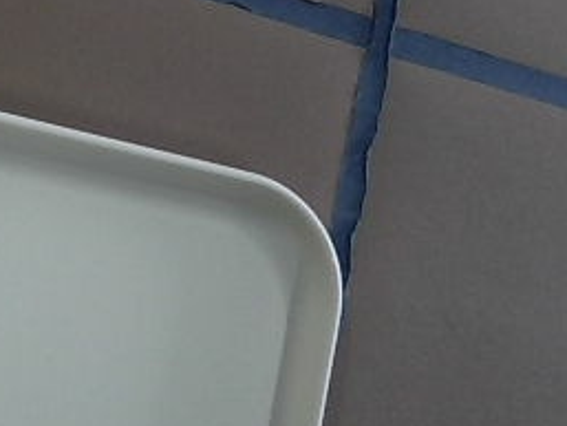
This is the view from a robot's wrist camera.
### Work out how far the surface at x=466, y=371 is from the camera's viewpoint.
About 33.1 centimeters from the camera.

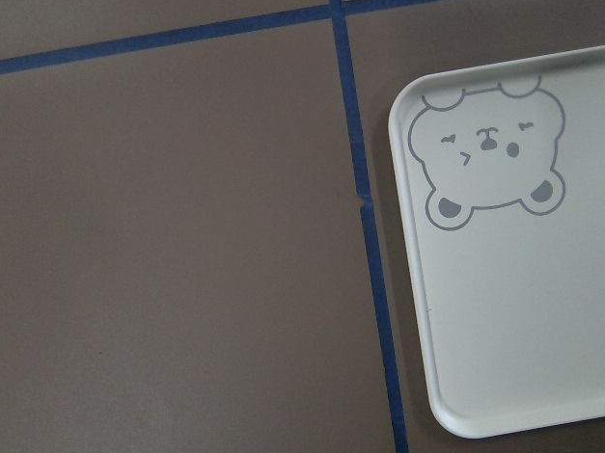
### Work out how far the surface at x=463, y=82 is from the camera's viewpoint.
About 31.8 centimeters from the camera.

